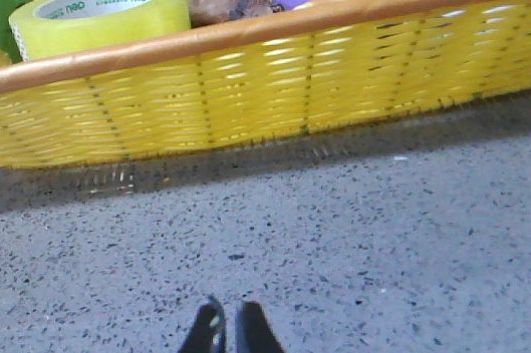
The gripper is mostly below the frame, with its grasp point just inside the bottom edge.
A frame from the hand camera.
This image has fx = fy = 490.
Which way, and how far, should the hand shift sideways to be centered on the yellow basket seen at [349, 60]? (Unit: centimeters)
Right by 5.4 centimeters.
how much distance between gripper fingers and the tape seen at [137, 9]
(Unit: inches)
9.1 inches.
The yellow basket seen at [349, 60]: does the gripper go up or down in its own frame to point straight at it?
Up.
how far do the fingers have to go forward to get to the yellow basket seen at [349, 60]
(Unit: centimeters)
11.5 centimeters.
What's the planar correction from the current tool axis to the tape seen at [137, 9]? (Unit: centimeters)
Left by 4.8 centimeters; up by 7.7 centimeters.
